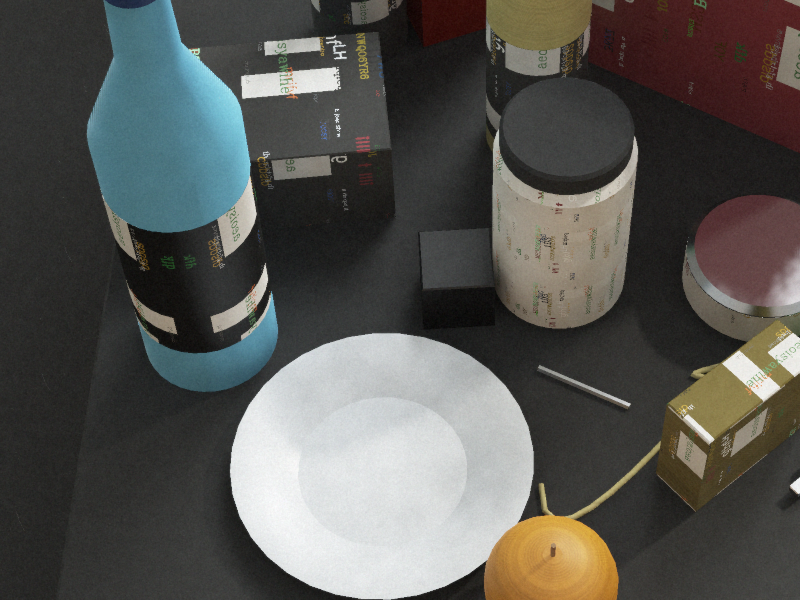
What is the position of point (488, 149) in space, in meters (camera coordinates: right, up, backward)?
(0.054, 0.091, -1.117)

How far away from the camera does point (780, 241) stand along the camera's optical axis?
102.7 centimetres

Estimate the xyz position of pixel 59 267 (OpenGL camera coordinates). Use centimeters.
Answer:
(-37.5, 3.6, -202.7)

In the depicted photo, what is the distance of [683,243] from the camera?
1.07 m

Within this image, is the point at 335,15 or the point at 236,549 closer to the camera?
the point at 236,549

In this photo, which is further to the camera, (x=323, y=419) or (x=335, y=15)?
(x=335, y=15)

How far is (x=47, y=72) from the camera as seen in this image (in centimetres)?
218.9

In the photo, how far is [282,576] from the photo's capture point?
96.2 centimetres

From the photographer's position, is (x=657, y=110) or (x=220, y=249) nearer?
(x=220, y=249)

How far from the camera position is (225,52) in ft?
3.55

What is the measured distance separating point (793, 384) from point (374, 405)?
0.23 m

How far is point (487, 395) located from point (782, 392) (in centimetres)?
16.2

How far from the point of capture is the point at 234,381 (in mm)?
1024

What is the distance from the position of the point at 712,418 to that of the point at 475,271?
0.17 m

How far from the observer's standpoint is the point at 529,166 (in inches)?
36.73

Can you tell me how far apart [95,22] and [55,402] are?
53.8 cm

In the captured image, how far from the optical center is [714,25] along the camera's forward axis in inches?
41.89
